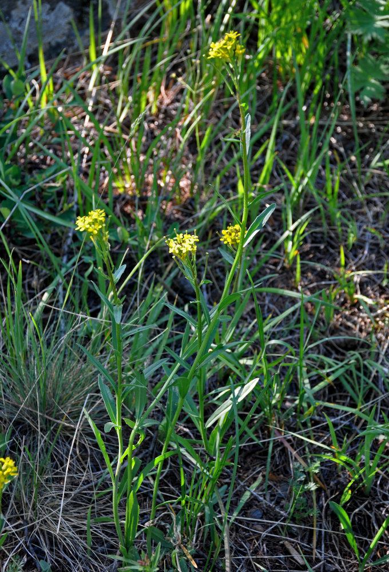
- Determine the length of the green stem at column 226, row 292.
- about 16.0 inches
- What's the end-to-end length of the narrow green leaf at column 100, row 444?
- about 2.6 inches
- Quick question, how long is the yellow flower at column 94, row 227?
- about 1.2 inches
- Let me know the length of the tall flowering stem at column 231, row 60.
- about 17.2 inches
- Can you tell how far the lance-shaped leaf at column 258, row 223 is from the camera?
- about 24.1 inches
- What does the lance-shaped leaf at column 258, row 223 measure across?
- about 0.4 inches
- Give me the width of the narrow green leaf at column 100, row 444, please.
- about 0.2 inches
